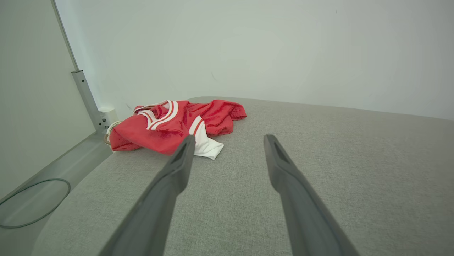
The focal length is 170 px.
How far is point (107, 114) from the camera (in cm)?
84.7
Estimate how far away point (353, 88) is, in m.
0.571
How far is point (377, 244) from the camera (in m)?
0.162
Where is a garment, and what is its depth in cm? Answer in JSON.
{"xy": [163, 122], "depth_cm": 26.9}
